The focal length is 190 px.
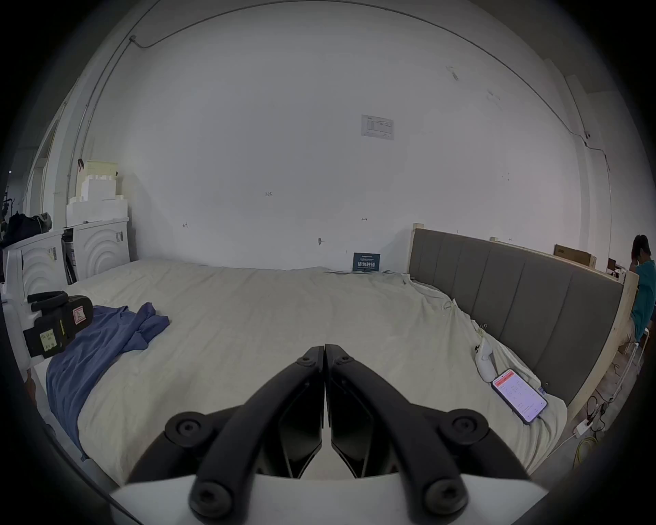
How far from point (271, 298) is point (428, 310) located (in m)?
0.598

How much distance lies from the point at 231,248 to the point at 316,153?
824 mm

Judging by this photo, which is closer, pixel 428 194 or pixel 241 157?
pixel 241 157

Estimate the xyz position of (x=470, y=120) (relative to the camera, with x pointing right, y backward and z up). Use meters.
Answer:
(1.177, -1.018, 1.179)

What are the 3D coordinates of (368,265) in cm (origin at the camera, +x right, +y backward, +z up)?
(26.4, -126.0, -1.6)

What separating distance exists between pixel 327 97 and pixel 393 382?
150.2 centimetres

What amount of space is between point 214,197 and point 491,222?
6.992 feet

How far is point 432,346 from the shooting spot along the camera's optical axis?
45.4cm

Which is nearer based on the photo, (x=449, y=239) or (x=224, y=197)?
(x=449, y=239)

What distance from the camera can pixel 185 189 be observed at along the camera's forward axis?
107.5cm

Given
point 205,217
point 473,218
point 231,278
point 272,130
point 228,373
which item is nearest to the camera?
point 228,373

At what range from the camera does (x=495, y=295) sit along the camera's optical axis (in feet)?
1.488

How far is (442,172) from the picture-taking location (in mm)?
1131

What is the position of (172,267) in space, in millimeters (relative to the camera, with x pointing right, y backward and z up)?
(-978, -960, -30)

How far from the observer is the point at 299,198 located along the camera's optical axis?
1.144 metres

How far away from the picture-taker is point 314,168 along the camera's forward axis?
1.105 meters

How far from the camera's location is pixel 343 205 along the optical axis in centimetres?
116.7

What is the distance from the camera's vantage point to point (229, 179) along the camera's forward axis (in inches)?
42.79

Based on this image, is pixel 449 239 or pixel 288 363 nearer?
pixel 288 363

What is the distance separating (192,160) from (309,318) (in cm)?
134.8

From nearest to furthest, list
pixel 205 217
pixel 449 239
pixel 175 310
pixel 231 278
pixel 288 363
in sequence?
pixel 288 363 → pixel 175 310 → pixel 449 239 → pixel 231 278 → pixel 205 217

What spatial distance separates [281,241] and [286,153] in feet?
1.834

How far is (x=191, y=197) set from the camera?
1.092m
